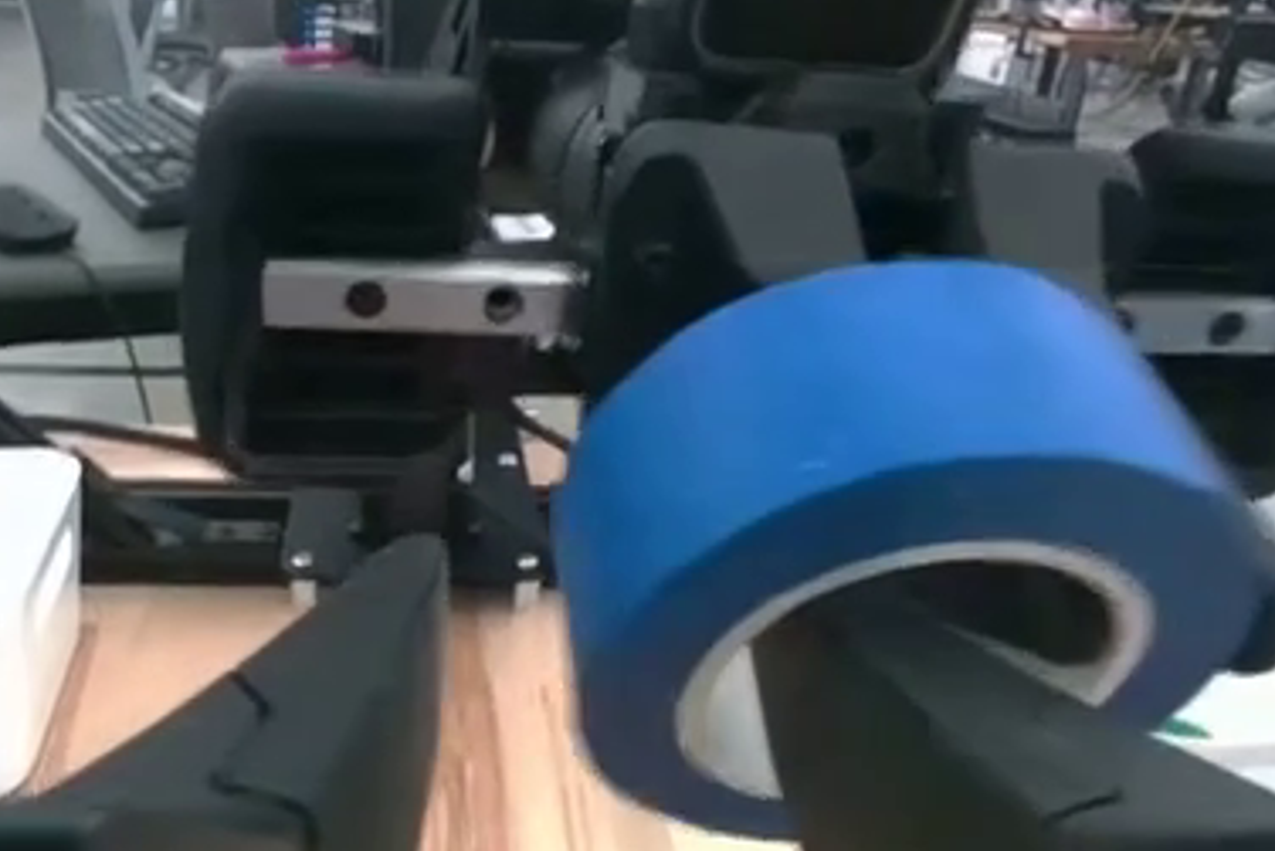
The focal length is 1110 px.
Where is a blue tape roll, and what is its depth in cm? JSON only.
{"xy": [907, 418], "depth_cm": 8.3}
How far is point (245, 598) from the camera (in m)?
0.530
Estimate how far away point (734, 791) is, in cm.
10.8
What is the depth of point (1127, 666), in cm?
9.6
